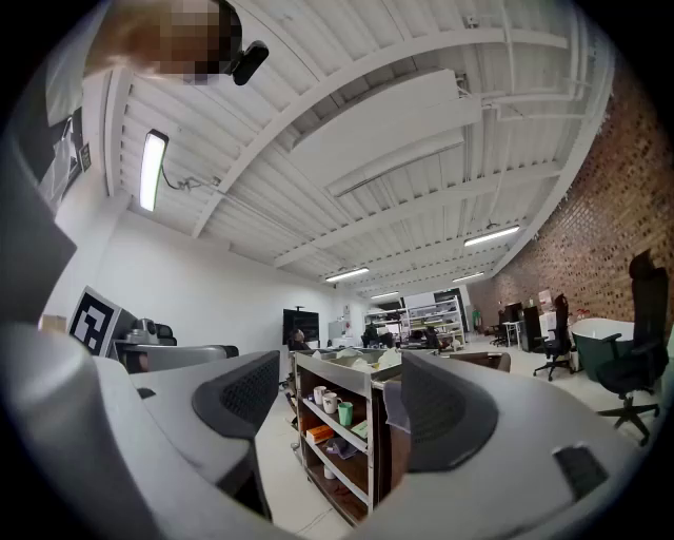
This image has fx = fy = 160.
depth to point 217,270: 272cm
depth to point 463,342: 450cm
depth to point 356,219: 264cm
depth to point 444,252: 388cm
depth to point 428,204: 208cm
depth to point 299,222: 257cm
